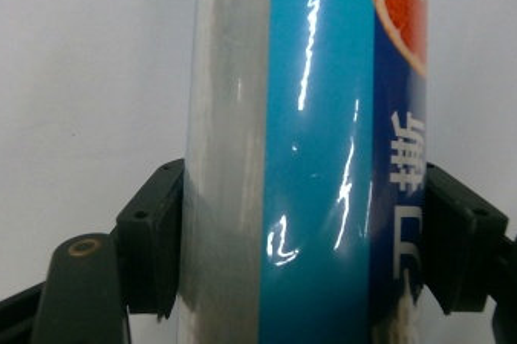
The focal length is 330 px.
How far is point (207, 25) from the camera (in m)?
0.064
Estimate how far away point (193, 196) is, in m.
0.066
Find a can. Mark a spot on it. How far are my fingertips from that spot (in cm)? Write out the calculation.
Where the fingertips would meet: pixel (288, 182), depth: about 11.4 cm
Can: pixel (302, 266), depth: about 5.6 cm
Forward = object depth - fingertip depth = 5.6 - 11.4 = -5.8 cm
Right of the fingertips: about -0.3 cm
Down from the fingertips: about 1.0 cm
Straight-line distance = sqrt(forward^2 + right^2 + down^2) = sqrt((-5.8)^2 + (-0.3)^2 + 1.0^2) = 5.9 cm
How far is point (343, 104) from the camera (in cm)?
5.6
